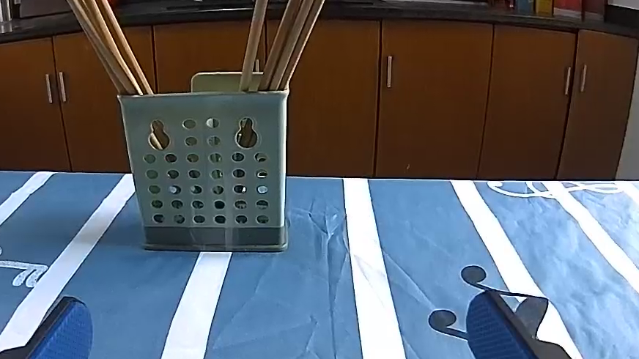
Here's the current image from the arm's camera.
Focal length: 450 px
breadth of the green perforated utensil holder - 13 cm
